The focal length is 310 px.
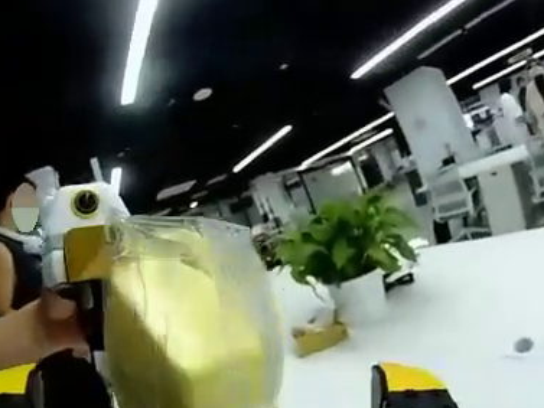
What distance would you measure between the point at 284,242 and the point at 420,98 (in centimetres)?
517.6

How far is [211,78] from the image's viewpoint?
3.292 metres

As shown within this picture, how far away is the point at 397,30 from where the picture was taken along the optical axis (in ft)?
10.973

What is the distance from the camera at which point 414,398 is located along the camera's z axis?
0.075 metres

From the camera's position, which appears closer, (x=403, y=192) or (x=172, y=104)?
(x=172, y=104)

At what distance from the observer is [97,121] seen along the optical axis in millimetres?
2939

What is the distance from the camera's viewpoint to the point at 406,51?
4205 millimetres

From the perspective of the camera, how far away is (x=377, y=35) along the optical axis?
11.409 ft

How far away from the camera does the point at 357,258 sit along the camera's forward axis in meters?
0.682

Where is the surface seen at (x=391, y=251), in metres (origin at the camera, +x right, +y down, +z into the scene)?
(0.286, 0.103, 0.677)

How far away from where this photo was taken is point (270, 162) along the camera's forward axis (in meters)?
5.648

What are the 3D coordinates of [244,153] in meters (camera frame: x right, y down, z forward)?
(-0.477, -0.917, 5.483)

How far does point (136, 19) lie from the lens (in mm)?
1642

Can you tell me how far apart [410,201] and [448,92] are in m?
2.070

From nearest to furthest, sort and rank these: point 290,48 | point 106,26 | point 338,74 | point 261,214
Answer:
1. point 106,26
2. point 290,48
3. point 338,74
4. point 261,214

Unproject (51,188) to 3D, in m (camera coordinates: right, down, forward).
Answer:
(-1.785, -0.178, 2.033)

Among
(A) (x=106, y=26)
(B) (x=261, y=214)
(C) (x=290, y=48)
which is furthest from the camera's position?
(B) (x=261, y=214)

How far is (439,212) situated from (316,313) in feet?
9.770

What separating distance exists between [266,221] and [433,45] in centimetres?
446.9

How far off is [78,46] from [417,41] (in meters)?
4.588

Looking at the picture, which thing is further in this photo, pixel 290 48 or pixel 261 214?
pixel 261 214

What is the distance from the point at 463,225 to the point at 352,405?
3.185 metres

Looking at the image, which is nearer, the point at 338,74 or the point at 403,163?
the point at 338,74
